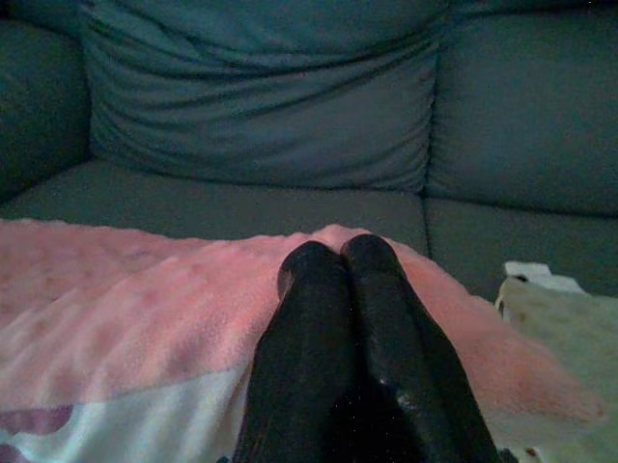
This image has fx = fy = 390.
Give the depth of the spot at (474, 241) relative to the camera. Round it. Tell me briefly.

Around 43 cm.

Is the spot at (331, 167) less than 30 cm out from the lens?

No

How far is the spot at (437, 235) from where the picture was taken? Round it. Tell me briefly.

It's 44 cm away.

